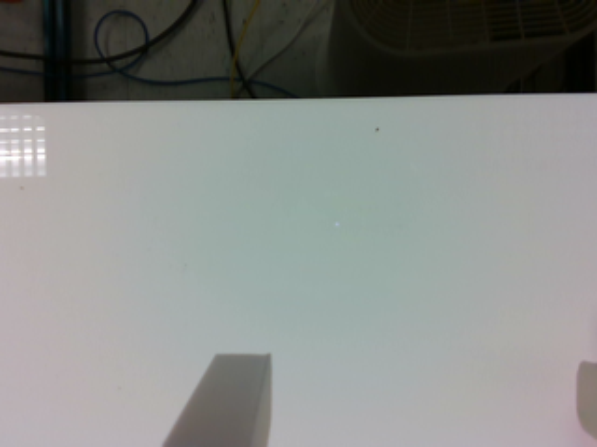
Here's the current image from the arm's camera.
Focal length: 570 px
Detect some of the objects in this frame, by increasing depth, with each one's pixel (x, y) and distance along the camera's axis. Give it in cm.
black cable: [230, 38], 121.9 cm
black cable: [185, 15], 122.3 cm

